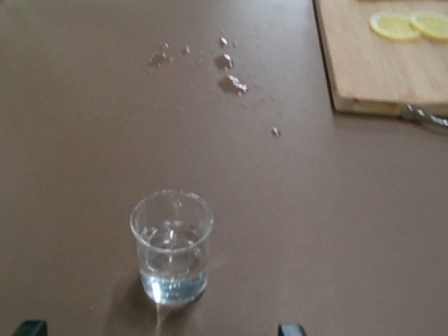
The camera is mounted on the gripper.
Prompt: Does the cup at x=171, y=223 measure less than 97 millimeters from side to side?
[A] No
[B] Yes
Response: B

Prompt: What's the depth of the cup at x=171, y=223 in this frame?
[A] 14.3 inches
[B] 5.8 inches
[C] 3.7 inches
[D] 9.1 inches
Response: A

